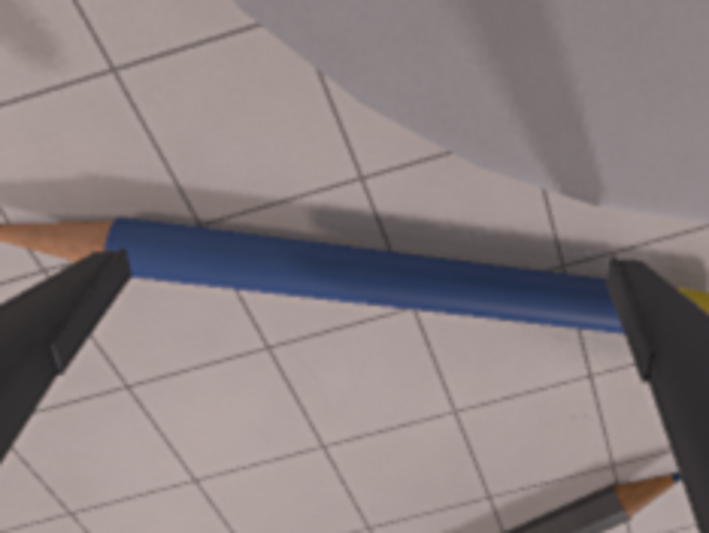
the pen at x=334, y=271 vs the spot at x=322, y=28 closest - The spot at x=322, y=28
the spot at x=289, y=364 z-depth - 14.9 cm
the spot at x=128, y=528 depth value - 18.1 cm
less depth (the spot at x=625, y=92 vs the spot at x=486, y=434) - The spot at x=625, y=92
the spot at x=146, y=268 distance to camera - 12.3 cm
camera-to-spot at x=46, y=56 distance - 11.3 cm
